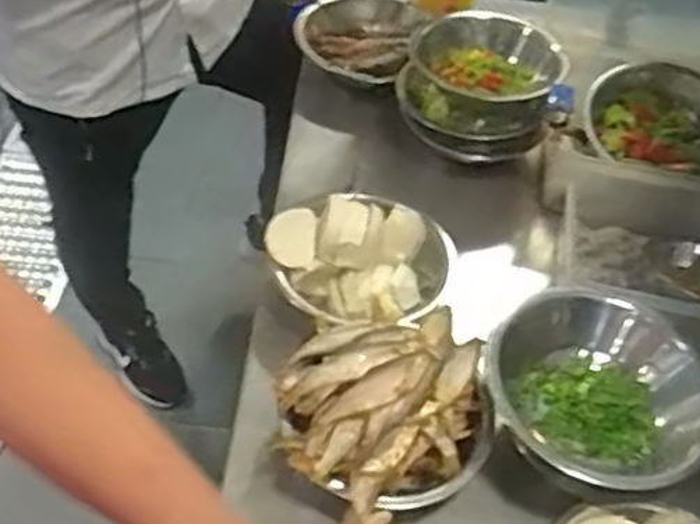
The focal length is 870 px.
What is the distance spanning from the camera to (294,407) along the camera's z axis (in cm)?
78.8

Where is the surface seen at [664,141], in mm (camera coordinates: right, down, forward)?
(399, -153, 1102)

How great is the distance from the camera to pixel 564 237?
1070mm

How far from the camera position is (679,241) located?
1.05 meters

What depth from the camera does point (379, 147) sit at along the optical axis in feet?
3.92

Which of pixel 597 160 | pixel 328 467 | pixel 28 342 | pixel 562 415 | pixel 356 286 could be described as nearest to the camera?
pixel 28 342

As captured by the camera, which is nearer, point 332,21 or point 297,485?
point 297,485

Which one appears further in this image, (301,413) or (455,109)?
(455,109)

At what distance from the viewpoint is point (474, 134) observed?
1087 mm

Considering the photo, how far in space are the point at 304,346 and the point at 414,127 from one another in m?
0.40

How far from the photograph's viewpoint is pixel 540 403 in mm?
851

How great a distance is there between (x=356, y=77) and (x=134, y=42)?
1.017 feet

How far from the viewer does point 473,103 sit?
1.09 meters

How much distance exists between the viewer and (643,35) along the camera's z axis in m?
1.42

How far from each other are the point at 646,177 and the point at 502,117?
0.19 meters

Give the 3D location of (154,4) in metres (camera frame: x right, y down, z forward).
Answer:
(-0.270, -0.354, 1.198)

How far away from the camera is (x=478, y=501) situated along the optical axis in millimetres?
834

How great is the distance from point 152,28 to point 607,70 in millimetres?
625

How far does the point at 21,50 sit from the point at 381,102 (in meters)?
0.50

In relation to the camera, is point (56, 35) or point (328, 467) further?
point (56, 35)

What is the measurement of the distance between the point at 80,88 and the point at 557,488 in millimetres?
823

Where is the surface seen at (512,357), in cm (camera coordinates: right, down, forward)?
(15.2, 8.9, 81.7)

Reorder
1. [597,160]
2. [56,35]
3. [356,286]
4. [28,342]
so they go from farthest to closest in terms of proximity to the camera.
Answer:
[56,35]
[597,160]
[356,286]
[28,342]
